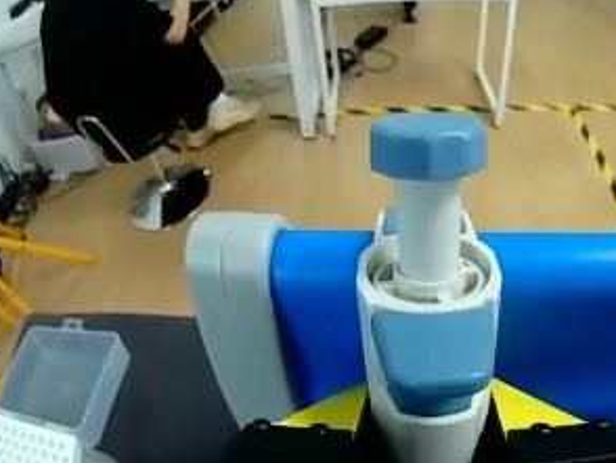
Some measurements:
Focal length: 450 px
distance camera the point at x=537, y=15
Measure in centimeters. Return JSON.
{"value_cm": 247.3}
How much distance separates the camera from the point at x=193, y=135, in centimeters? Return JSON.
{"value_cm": 194.1}
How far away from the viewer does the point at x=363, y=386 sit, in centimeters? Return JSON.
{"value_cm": 11.2}
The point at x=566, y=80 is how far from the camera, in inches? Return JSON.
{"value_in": 74.8}
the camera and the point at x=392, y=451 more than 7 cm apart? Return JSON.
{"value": true}
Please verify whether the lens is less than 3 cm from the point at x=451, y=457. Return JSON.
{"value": false}
